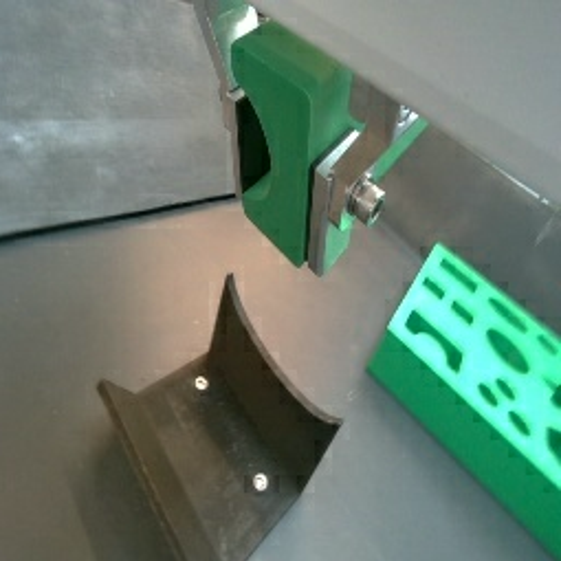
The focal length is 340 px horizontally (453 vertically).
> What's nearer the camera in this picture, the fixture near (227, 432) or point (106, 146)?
The fixture near (227, 432)
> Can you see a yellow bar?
Nope
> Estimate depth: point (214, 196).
467 millimeters
